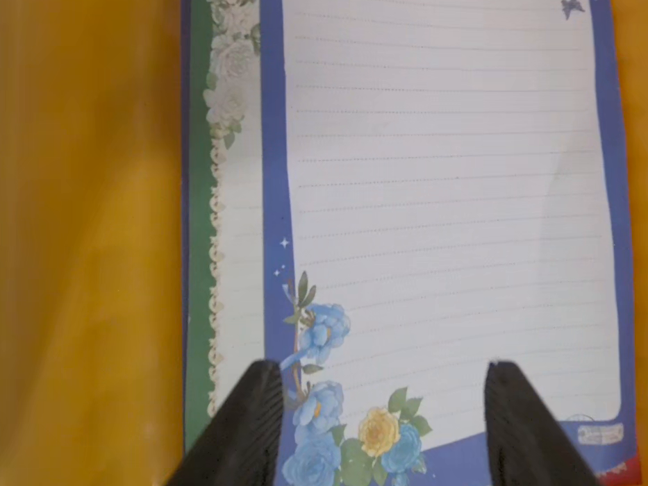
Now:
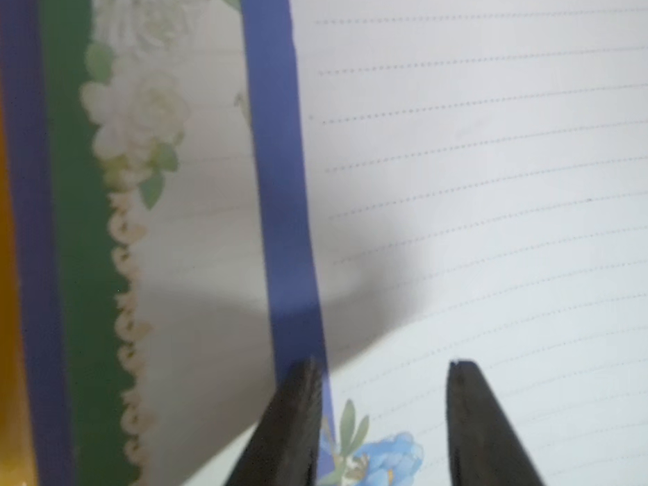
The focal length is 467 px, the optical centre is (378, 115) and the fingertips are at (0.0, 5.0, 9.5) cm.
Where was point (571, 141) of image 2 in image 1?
[442, 141]
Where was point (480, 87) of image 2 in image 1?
[386, 104]
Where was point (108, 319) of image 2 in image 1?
[208, 199]
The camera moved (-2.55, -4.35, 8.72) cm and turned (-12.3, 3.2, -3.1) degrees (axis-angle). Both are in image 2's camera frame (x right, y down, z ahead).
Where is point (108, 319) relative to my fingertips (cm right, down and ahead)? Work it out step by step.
Same point in image 1: (208, 199)
Lens distortion: small
With the camera's turn undone = (208, 199) rotated by (12.3, -3.2, 3.1) degrees = (179, 89)
Parallax in y = 89 - 319 = -230 px
Pixels from centre = 89 - 115 = -26 px
Depth = (focal length · move down - pixels from centre · move ahead) / parallax = (467 · (-4.35) - (-26) · 8.72) / (-230) = (-2031.45 - (-226.72)) / (-230) = -1804.73 / (-230) = 7.8 cm
Right of the camera ≈ -4.5 cm
Down from the camera ≈ 3.2 cm
Offset = (right, down, depth) - fingertips = (-4.5, 3.2, 7.8) - (0.0, 5.0, 9.5) = (-4.5, -1.8, -1.7) cm
Between the fingers? no
